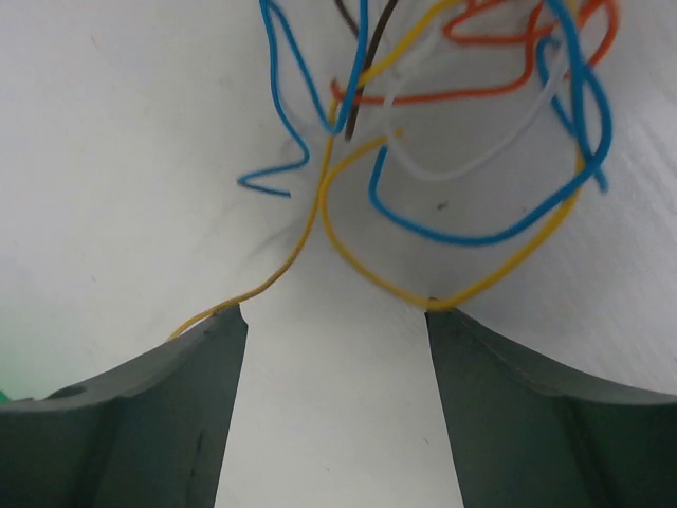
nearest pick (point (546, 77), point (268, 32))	point (546, 77)
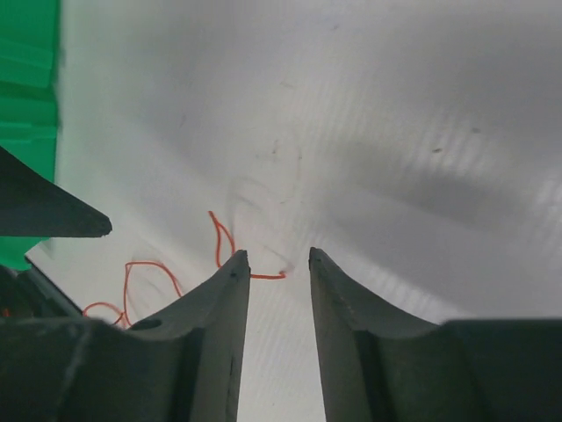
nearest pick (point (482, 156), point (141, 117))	point (482, 156)
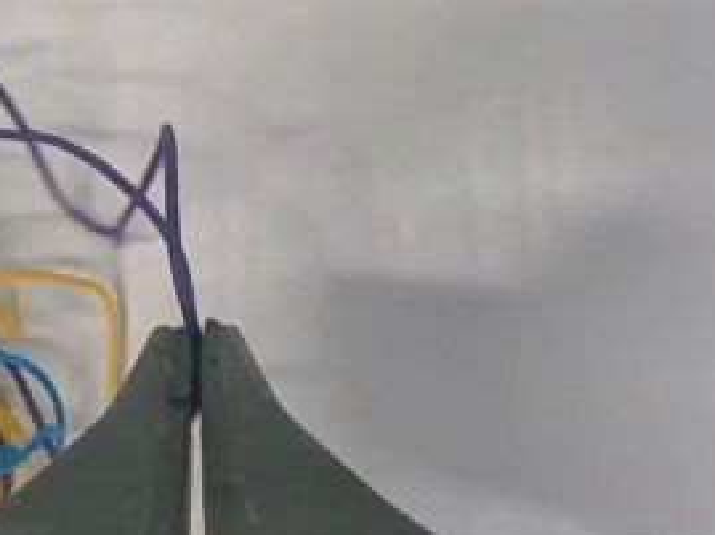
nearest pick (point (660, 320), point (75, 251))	point (660, 320)
